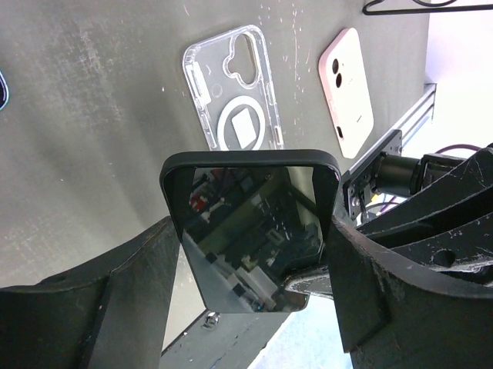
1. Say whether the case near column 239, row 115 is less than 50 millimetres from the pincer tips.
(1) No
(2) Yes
1
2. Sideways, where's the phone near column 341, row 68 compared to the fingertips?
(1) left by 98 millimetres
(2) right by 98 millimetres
2
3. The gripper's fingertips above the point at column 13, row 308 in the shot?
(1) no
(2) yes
2
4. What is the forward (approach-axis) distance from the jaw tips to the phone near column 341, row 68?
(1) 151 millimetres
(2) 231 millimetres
2
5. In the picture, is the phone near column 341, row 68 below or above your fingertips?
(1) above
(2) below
1
